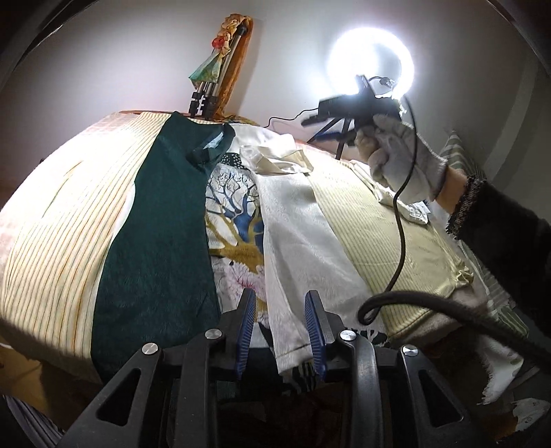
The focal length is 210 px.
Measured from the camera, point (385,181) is 10.5 inches away.
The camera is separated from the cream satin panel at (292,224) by 10.1 inches.
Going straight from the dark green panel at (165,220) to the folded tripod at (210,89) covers 18.0 inches.
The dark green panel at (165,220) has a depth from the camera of 7.5 inches.
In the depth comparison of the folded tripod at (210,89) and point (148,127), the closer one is point (148,127).
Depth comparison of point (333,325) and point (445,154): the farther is point (445,154).
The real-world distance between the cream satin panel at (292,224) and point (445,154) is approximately 36.3 inches.
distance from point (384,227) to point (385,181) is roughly 5.4 inches
